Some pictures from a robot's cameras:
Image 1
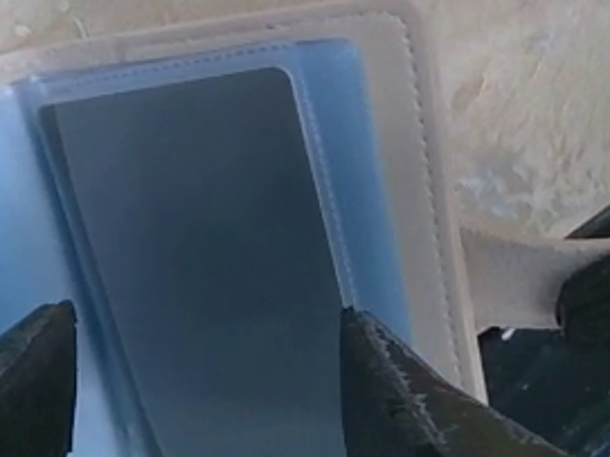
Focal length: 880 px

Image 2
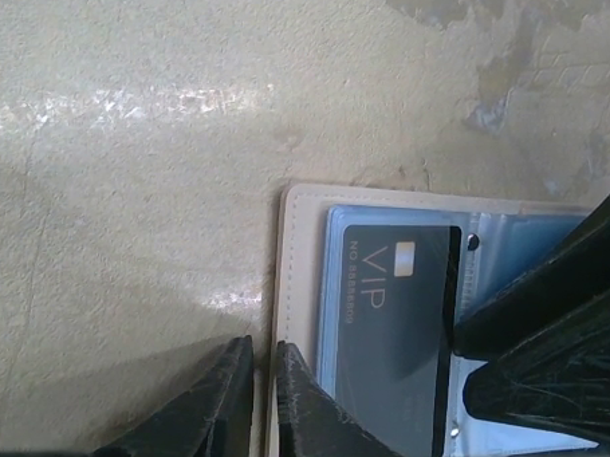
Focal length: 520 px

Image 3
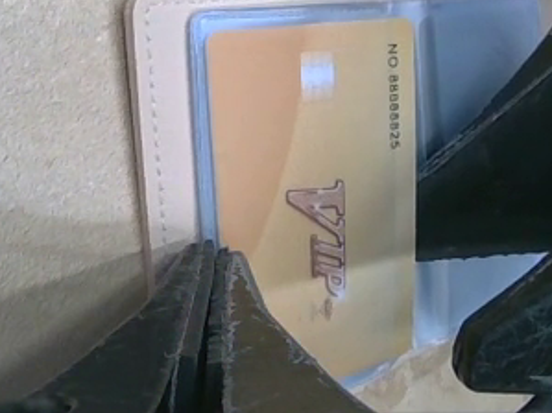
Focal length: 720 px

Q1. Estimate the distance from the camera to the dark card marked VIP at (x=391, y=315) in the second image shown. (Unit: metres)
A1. 0.169 meters

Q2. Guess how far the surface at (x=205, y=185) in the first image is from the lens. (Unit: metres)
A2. 0.159 meters

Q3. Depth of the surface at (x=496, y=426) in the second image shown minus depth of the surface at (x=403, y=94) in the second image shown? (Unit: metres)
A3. 0.028 meters

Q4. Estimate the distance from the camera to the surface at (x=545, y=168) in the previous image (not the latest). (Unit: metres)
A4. 0.215 meters

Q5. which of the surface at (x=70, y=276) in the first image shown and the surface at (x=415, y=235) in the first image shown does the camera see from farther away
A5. the surface at (x=70, y=276) in the first image shown

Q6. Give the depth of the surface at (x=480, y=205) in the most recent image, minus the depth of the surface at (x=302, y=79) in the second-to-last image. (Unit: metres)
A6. 0.032 meters

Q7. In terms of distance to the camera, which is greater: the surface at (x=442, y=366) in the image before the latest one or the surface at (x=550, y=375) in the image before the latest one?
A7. the surface at (x=442, y=366) in the image before the latest one

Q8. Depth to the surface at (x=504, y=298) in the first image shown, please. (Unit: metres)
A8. 0.150 meters

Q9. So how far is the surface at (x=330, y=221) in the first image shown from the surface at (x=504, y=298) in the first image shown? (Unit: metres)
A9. 0.032 meters

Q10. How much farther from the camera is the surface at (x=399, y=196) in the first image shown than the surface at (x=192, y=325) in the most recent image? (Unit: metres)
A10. 0.047 meters

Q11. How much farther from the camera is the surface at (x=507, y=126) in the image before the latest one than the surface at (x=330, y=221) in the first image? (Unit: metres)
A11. 0.047 meters

